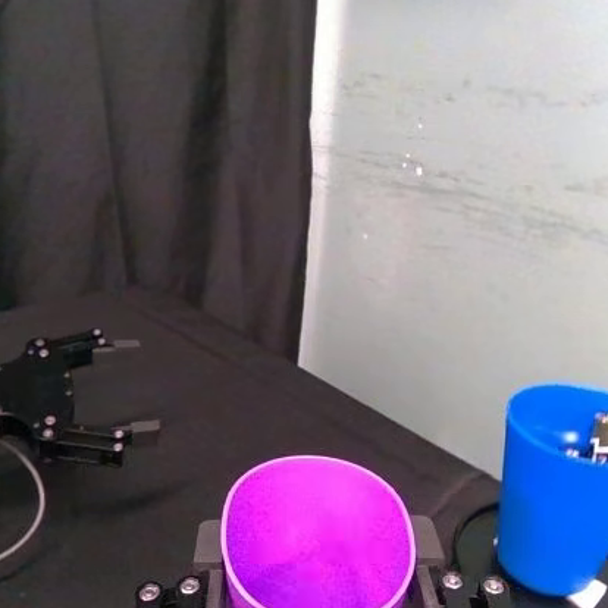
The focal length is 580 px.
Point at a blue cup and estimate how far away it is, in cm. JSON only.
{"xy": [564, 510], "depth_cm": 23.3}
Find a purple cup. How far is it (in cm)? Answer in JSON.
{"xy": [317, 532], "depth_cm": 17.1}
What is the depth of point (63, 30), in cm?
69.2
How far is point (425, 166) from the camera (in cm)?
80.3
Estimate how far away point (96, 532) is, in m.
0.42
